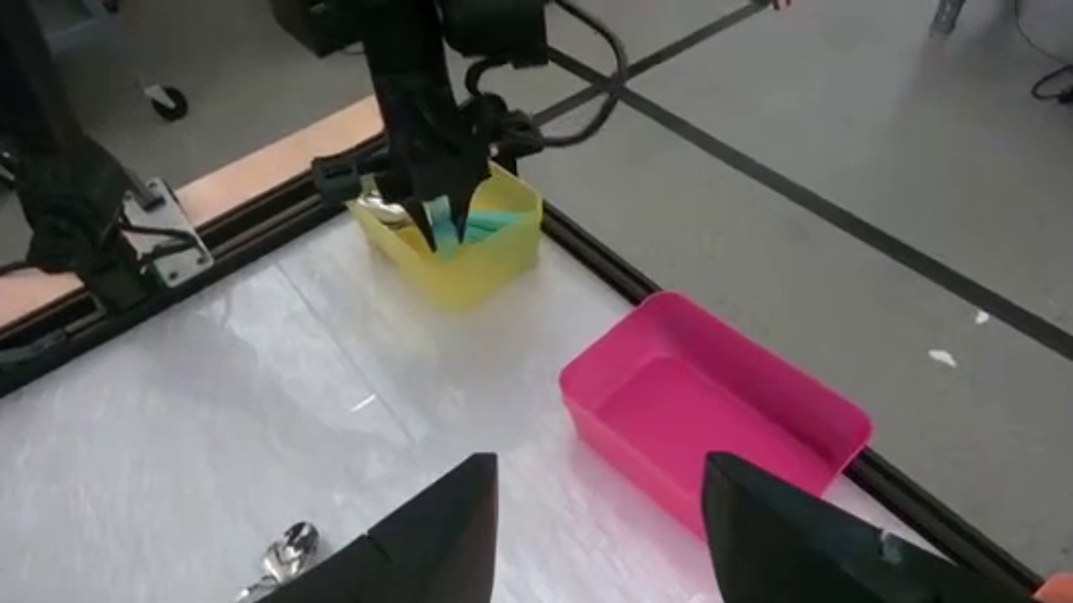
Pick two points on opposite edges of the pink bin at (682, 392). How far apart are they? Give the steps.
Actual size ≈ 13.4 cm
Opposite edges: (646, 490), (763, 348)
Size in pixels = √((763 - 646)² + (490 - 348)²) = 184 px
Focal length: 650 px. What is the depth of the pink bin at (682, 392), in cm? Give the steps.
Distance = focal length × actual size / size in pixels = 650 × 13.4 / 184 = 47.3 cm
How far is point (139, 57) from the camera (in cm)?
287.1
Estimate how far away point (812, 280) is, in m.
1.714
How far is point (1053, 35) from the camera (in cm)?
222.3
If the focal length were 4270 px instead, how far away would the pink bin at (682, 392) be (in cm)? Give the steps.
Distance = focal length × actual size / size in pixels = 4270 × 13.4 / 184 = 311.0 cm
